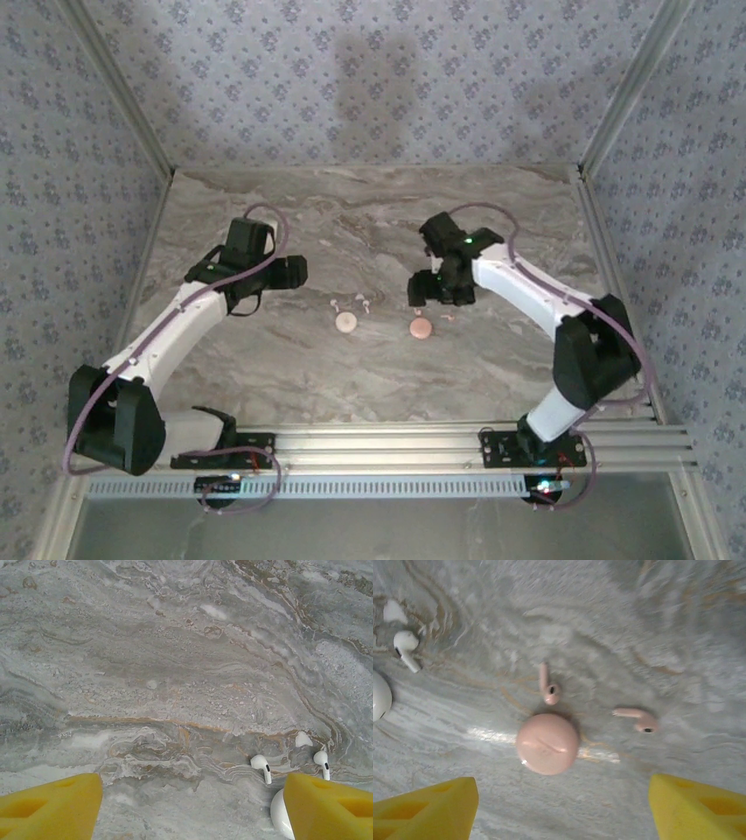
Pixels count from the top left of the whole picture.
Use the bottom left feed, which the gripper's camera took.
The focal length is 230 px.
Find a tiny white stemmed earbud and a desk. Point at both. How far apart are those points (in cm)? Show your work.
Tiny white stemmed earbud: at (260, 765), depth ≈ 23.4 cm
Desk: at (146, 676), depth ≈ 24.1 cm
Offset across the image ≈ 15.0 cm
Depth offset = 24.1 − 23.4 = 0.7 cm
Total distance = √(offset across the image² + depth offset²) = √(15.0² + 0.7²) = 15.0 cm
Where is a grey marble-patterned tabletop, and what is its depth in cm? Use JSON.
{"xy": [175, 665], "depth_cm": 24.9}
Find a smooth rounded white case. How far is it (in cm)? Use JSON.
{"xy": [278, 813], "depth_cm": 22.1}
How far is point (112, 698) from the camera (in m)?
0.23
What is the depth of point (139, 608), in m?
0.26
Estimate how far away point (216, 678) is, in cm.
25.4
